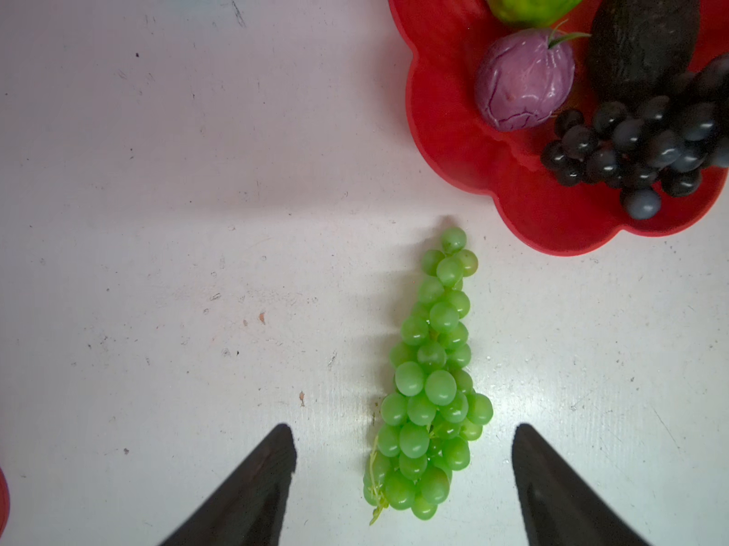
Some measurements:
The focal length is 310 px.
Pulling the black avocado toward the side edge of the photo it's farthest from: right or left?
left
Does the red flower-shaped fruit bowl at (563, 220) appear somewhere other than left of the photo's centre?
yes
If you ran np.fliplr on the photo, which side would the red flower-shaped fruit bowl at (563, 220) appear on, right or left?
left
Would the small purple fruit at (526, 69) be left of centre in a horizontally flipped copy of this image?
yes
If a curtain were drawn across the photo starting from the right edge, would the black avocado be hidden before the centre is?
yes
